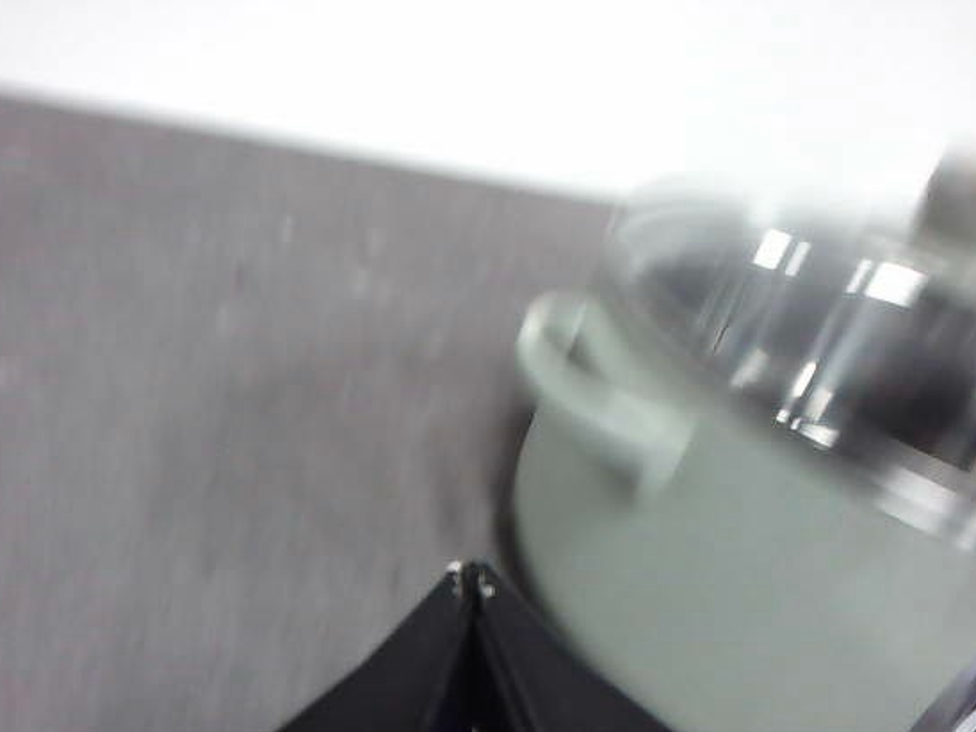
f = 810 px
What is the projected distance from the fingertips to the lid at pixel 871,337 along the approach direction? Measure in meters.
0.244
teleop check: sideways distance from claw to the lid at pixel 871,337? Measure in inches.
right 7.1
